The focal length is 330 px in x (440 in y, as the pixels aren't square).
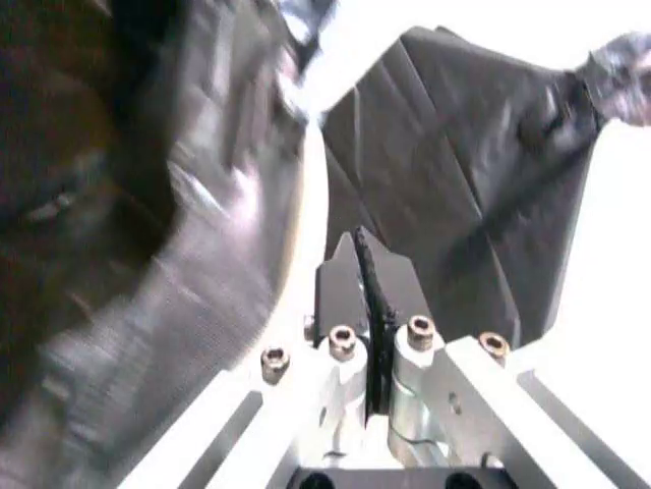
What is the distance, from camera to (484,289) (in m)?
0.363

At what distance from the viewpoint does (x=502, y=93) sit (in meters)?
0.341

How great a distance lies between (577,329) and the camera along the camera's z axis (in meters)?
0.371

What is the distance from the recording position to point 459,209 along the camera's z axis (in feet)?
1.260

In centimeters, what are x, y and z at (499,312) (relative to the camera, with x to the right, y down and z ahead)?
(19.1, 5.1, 35.1)

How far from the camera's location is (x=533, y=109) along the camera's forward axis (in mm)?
335

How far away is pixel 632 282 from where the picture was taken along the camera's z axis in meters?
0.345

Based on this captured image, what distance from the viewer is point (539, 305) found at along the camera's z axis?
0.336m

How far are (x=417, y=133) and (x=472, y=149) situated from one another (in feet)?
0.202

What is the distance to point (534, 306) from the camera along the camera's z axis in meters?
0.338

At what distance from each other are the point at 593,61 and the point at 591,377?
25.7 centimetres

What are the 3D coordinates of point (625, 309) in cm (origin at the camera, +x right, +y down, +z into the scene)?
(32.8, 4.9, 35.1)

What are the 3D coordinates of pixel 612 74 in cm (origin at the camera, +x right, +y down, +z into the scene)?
(27.0, -12.1, 30.0)

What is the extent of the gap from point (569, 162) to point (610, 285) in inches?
4.62

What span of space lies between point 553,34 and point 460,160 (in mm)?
130

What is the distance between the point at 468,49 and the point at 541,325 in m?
0.227

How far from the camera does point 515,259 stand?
351mm
